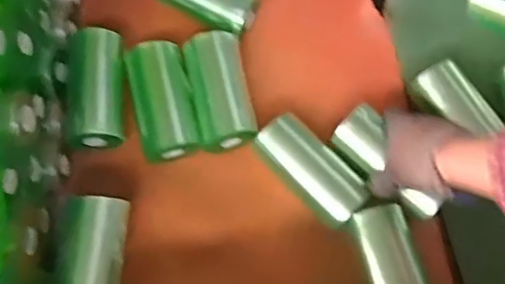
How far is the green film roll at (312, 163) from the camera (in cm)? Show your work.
Endpoints: (267, 125), (355, 212)
Real span ≈ 12.7 cm
Span in pixels = √((355 − 267)² + (212 − 125)²) = 124 px
Focal length ≈ 550 px
Distance from the camera = focal length × real span ÷ span in pixels = 550 × 12.7 ÷ 124 = 56.3 cm
